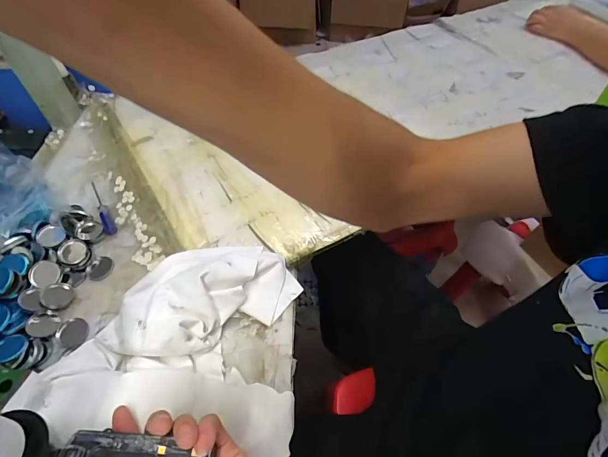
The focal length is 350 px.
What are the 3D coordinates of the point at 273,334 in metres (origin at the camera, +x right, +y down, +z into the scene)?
(-0.033, 0.116, 0.381)

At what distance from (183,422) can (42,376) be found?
0.497ft

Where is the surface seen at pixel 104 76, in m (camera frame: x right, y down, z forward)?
(-0.073, -0.056, 0.127)

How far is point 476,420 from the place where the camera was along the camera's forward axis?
364mm

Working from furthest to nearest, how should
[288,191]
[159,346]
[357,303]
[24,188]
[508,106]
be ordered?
[357,303], [508,106], [24,188], [159,346], [288,191]

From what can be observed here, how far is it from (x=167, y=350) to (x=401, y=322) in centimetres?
36.5

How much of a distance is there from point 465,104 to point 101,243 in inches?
25.96

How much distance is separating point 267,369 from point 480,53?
0.75m

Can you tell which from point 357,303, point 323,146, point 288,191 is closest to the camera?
point 323,146

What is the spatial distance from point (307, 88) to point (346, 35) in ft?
6.39

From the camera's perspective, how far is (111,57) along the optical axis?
120 mm

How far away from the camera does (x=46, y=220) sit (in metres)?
0.47

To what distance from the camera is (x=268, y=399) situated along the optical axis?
342 mm

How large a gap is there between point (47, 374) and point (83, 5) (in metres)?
0.33

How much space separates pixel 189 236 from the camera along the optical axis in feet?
1.44

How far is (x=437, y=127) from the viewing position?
615mm

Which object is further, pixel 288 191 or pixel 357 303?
pixel 357 303

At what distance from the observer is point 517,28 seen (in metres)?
0.79

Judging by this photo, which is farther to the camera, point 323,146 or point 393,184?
point 393,184

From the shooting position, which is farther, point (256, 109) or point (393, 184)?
point (393, 184)

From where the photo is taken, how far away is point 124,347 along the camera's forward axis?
347mm

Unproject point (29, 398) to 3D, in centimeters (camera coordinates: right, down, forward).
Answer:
(-22.5, 13.9, 28.3)

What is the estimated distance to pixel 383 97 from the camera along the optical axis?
0.64 metres
